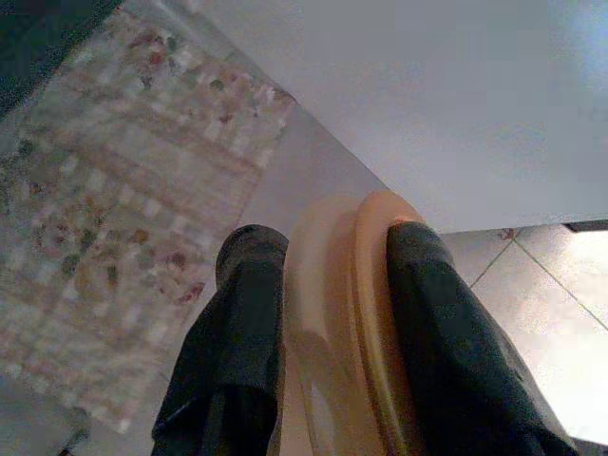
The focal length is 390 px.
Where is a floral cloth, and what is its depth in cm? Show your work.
Position in the image: (113, 171)
Endpoints: (18, 377), (188, 38)
Apparent span = sqrt((188 - 18)^2 + (377 - 38)^2) = 379 px
Actual span ≈ 63.0 cm
Depth = focal length * actual span / apparent span = 390 * 63.0 / 379 = 64.8 cm
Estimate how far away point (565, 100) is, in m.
0.259
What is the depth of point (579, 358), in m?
0.675
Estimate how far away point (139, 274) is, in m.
0.642
